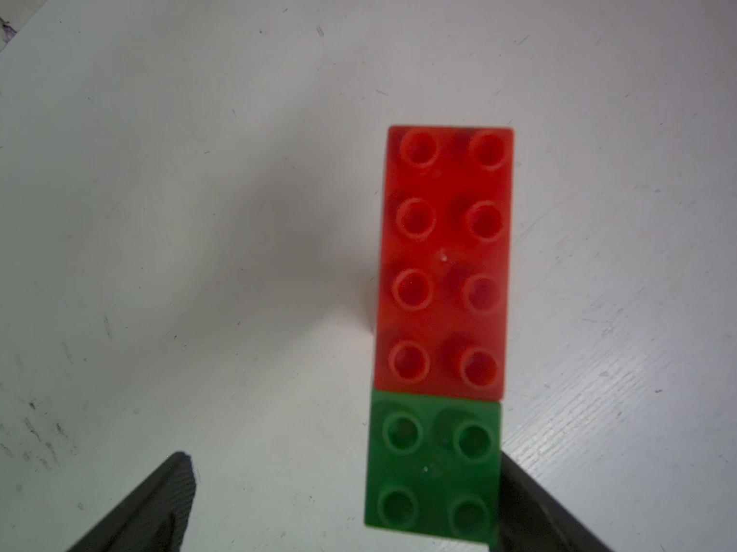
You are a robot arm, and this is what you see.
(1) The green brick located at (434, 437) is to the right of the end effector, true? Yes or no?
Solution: Yes.
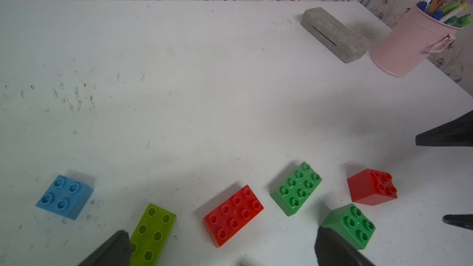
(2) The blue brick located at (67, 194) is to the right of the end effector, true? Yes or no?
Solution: No.
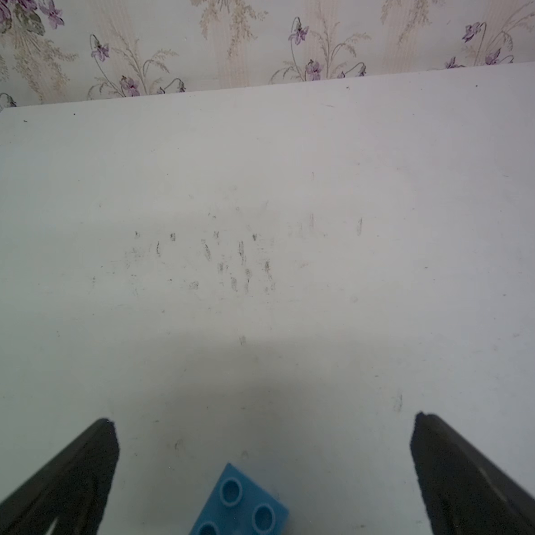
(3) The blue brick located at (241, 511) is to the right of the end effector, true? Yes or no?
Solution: No.
